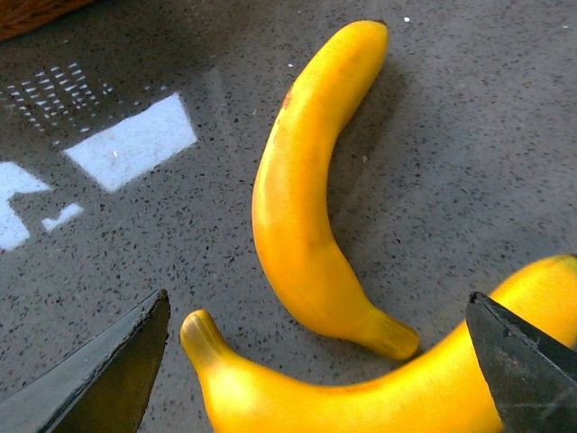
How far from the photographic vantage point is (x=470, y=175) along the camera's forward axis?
0.663 feet

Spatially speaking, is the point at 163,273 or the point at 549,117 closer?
the point at 163,273

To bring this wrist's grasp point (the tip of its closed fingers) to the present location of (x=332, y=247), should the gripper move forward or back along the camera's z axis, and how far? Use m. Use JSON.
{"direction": "forward", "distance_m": 0.056}

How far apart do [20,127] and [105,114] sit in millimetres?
47

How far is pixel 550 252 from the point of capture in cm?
18.9

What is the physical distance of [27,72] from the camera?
0.699 ft

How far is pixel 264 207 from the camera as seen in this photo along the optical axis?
154mm

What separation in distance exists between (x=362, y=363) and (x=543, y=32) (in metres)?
0.247

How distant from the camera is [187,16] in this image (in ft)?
0.761

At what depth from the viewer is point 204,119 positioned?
0.208 metres

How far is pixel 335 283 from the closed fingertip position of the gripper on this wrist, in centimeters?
5.3

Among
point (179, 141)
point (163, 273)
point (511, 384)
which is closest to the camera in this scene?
point (511, 384)

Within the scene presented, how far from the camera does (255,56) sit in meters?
0.224

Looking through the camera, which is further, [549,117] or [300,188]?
[549,117]

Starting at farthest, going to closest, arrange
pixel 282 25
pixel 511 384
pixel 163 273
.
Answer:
pixel 282 25
pixel 163 273
pixel 511 384

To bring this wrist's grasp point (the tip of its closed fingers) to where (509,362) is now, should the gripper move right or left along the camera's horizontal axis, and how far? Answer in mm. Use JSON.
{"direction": "right", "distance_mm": 43}

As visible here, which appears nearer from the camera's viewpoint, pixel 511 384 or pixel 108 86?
pixel 511 384

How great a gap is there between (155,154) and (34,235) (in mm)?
73

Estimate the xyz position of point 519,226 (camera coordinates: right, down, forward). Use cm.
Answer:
(12.6, 0.3, 19.3)

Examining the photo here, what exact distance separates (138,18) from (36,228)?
146 millimetres

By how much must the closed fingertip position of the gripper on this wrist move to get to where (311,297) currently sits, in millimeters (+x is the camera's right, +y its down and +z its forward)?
(2, 9, 49)

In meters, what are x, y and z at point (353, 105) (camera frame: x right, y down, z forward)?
(0.034, -0.059, 0.184)

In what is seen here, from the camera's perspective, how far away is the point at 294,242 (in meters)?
0.150

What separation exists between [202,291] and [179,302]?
0.012 metres

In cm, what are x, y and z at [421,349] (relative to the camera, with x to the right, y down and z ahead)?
(6.4, 6.2, 17.2)

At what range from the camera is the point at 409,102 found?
21.6 centimetres
